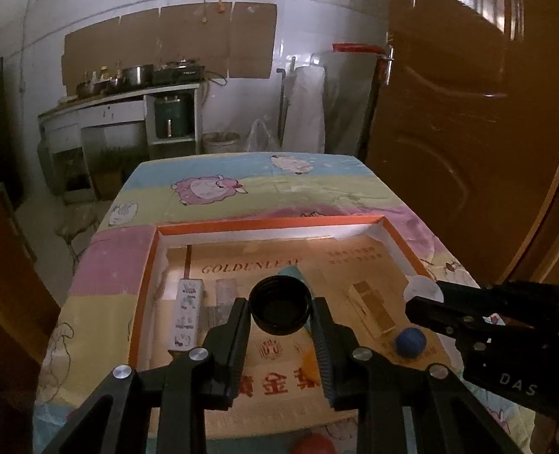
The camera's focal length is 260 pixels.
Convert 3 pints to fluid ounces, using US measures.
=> Three US pints equal 48 US fluid ounces.
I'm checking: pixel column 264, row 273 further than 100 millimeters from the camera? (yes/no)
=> Yes
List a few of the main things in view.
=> Shallow tray, small objects, printed tablecloth, black gripper, wooden door, pots on a counter
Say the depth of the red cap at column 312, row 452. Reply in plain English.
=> The red cap at column 312, row 452 appears at a camera distance of 125 millimeters.
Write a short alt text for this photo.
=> A black gripper reaches over a shallow tray of small objects on a table with a colourful sheep-print cloth.
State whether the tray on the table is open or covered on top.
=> Open on top
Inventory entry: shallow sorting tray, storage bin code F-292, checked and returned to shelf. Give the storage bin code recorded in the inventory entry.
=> The storage bin code is F-292.
